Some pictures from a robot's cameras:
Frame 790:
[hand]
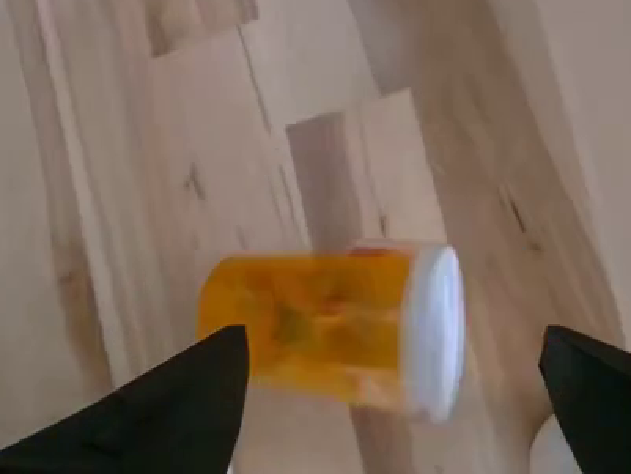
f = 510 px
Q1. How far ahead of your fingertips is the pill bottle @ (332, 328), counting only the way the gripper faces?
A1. 0.9 inches

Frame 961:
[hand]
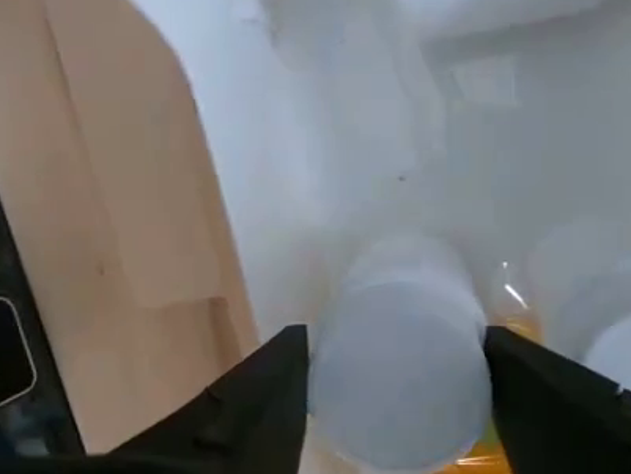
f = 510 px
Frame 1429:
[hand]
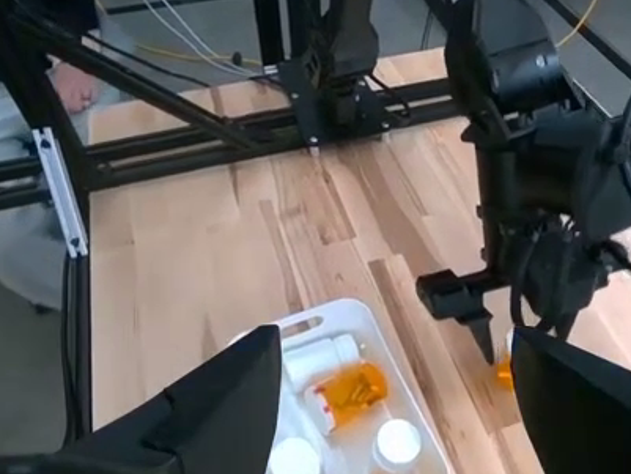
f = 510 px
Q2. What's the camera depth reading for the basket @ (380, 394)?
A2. 19.6 inches

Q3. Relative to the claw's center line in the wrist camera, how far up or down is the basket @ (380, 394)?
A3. Down 9.6 inches

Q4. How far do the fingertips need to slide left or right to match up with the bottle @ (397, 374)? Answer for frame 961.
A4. Left 0.1 inches

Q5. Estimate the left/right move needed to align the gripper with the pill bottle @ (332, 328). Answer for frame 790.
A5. Left 0.6 inches

